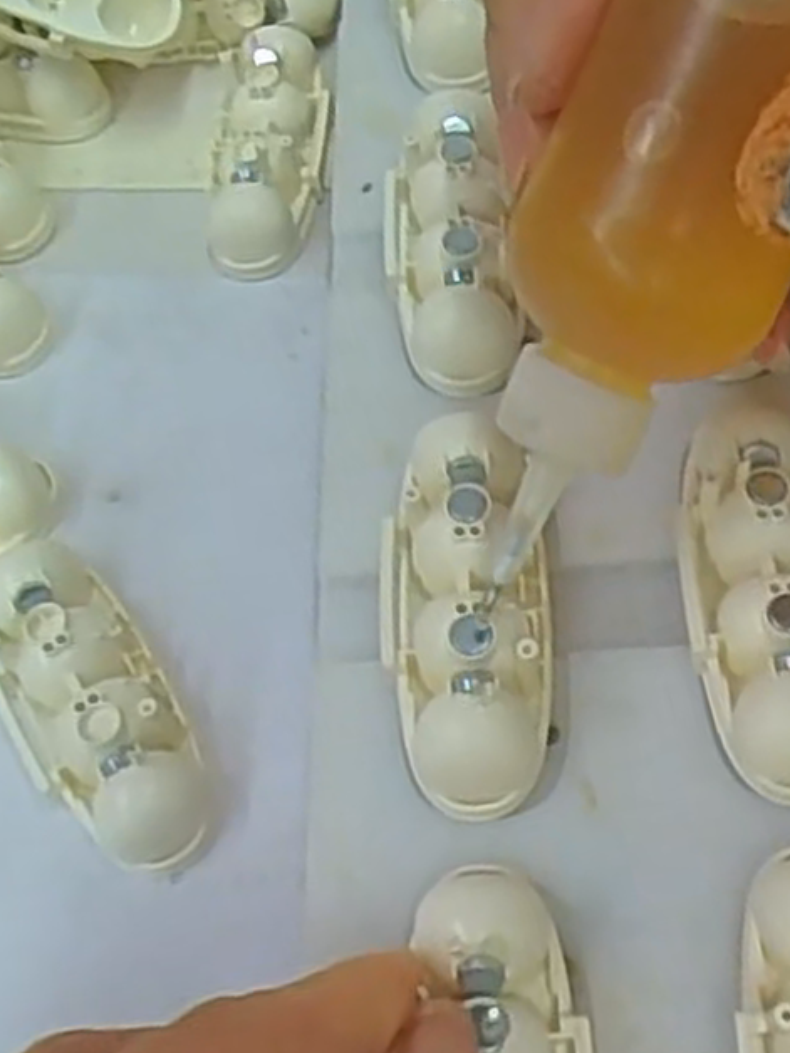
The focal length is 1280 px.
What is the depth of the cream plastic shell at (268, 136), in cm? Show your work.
Edges: (286, 24), (253, 280)
Real size ≈ 5.5 cm
Size in the image = √((286 - 253)² + (280 - 24)²) = 258 px
Depth = focal length · real size / size in the image = 1280 · 5.5 / 258 = 27.3 cm
